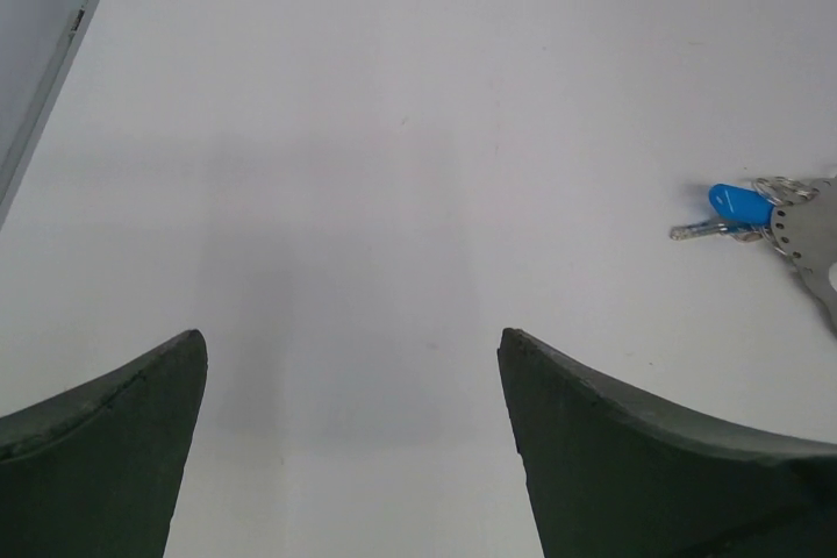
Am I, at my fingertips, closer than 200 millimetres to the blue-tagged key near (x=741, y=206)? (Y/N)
N

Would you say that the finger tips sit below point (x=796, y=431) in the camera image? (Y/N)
N

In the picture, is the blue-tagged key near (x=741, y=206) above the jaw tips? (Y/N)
Y

